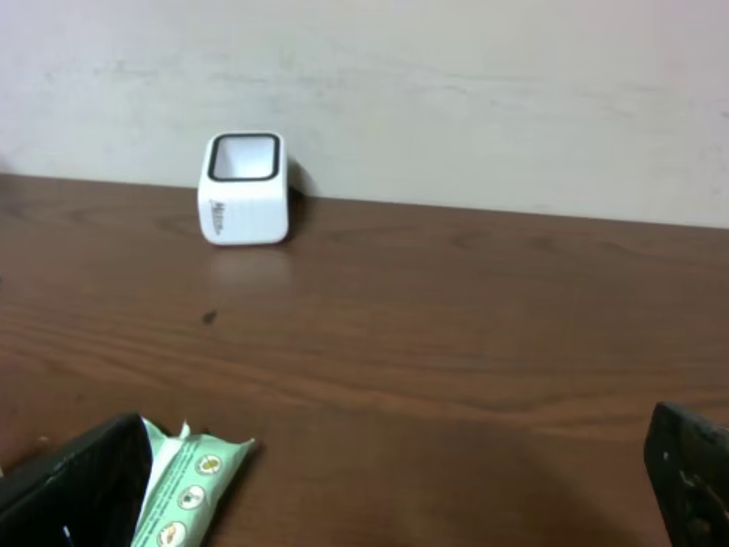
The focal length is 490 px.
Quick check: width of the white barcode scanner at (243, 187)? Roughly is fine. around 88 millimetres
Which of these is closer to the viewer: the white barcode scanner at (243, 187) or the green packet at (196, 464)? the green packet
